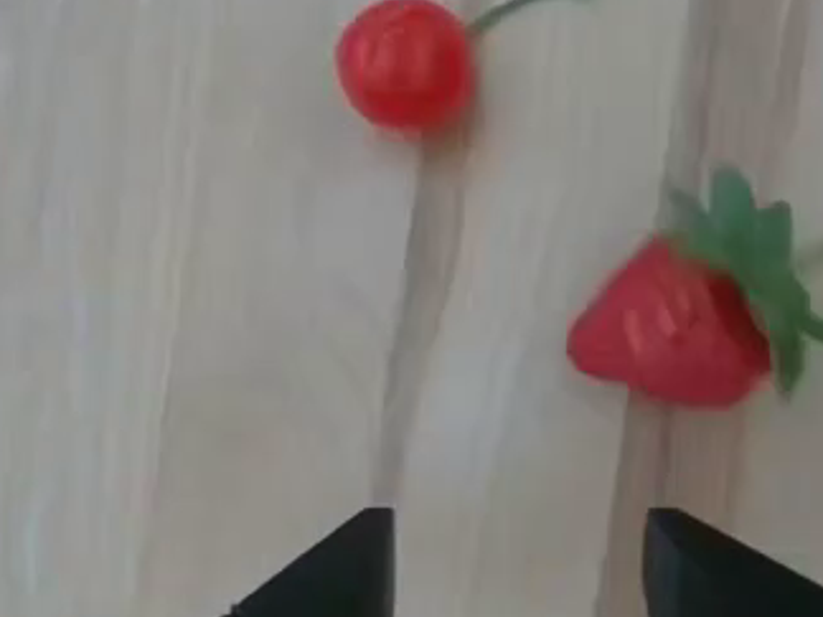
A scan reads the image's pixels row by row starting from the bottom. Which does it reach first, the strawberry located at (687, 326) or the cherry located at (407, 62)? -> the strawberry
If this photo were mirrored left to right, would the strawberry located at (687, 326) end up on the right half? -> no
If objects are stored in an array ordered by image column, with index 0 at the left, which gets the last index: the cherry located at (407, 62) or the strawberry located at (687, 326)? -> the strawberry
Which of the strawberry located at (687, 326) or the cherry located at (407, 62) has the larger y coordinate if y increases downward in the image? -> the strawberry
